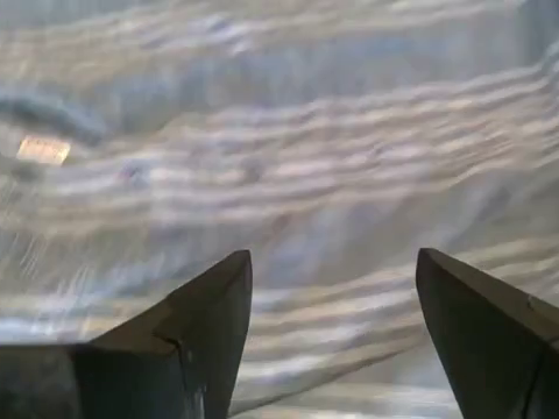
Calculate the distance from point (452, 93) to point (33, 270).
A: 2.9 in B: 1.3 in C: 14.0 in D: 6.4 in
C
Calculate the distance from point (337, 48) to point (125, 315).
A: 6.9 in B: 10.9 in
B
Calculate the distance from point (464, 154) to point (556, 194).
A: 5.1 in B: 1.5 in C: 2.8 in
C
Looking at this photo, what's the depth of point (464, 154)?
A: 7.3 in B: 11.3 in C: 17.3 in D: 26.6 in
B
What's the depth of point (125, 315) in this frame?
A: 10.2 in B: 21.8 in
A
